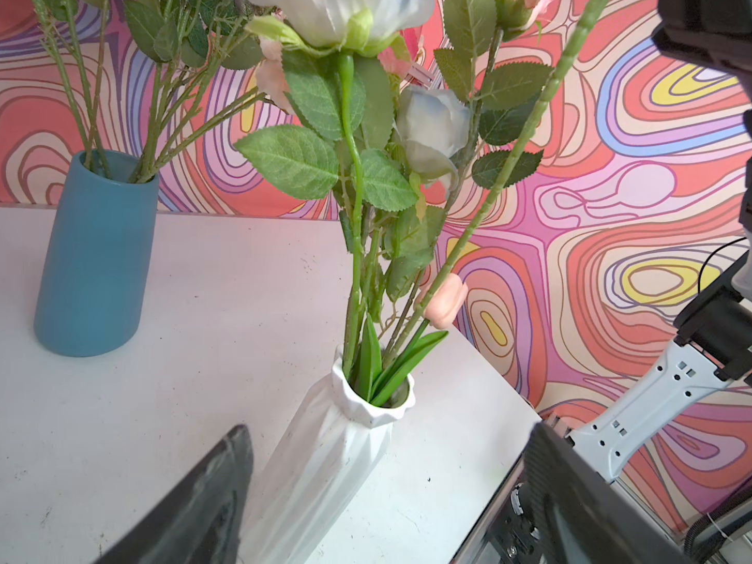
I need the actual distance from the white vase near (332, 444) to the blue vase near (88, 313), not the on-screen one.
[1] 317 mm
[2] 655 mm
1
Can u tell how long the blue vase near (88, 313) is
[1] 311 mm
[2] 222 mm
2
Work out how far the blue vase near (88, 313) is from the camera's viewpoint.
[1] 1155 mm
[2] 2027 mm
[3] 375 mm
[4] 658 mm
3
